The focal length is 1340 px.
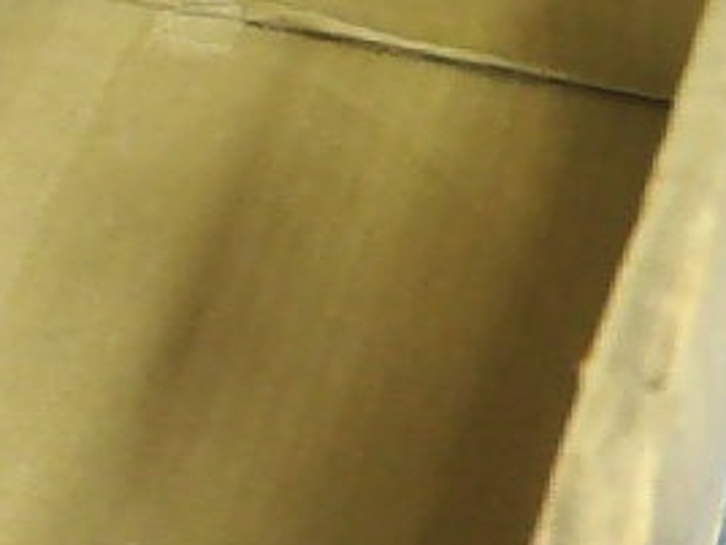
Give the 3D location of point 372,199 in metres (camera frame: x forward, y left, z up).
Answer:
(0.323, -0.002, 0.017)

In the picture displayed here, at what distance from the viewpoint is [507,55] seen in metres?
0.33

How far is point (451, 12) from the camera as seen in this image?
1.100ft

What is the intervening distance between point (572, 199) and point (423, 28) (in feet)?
0.19

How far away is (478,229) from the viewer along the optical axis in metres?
0.32

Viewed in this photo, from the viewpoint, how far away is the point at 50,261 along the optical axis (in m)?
0.33

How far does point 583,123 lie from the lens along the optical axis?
0.33 metres

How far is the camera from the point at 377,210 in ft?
1.06

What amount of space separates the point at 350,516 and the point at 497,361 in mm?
51

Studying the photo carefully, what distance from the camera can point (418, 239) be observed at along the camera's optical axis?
0.32 metres

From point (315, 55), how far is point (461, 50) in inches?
1.41

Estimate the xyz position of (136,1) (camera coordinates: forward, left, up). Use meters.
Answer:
(0.352, 0.056, 0.068)

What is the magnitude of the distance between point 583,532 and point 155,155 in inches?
9.74

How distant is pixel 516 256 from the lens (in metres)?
0.32

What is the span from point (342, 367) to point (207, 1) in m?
0.10

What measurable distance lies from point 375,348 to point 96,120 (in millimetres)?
91

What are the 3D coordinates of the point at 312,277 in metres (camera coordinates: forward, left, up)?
(0.325, 0.012, -0.001)

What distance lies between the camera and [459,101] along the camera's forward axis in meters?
0.33
